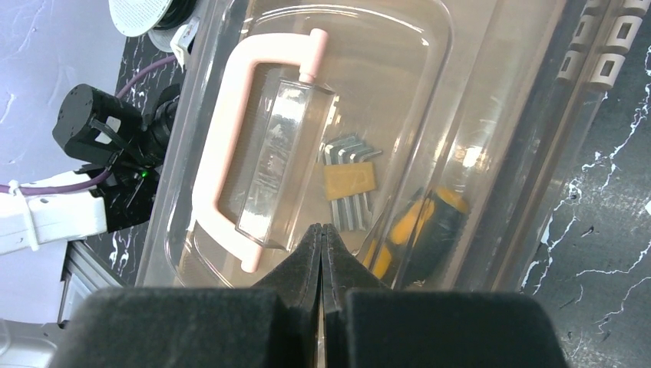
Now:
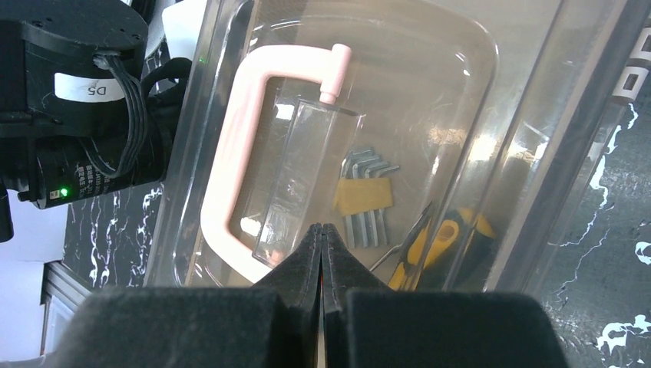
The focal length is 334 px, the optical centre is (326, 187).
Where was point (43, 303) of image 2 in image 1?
[63, 280]
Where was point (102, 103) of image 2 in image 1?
moved
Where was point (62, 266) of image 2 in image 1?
[84, 246]
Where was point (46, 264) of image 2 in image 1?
[69, 243]
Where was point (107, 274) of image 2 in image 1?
[126, 257]
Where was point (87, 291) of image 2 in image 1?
[105, 272]
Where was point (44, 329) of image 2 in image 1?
[62, 305]
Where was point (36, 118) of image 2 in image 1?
moved
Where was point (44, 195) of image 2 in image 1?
moved
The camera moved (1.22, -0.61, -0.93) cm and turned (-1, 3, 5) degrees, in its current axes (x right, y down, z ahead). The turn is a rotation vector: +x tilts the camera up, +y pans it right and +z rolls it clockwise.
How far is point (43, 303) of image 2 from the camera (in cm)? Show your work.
In image 1: (63, 280)
Lens distortion: small
With the camera's turn undone = (63, 280) rotated by (1, -3, -5) degrees = (44, 302)
Shift in x = 44 − 43 = 1 px, too small to triangulate
Estimated depth ≈ 72.2 cm
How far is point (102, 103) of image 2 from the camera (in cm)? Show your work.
In image 1: it moved, so can't triangulate
Estimated depth ≈ 17.4 cm
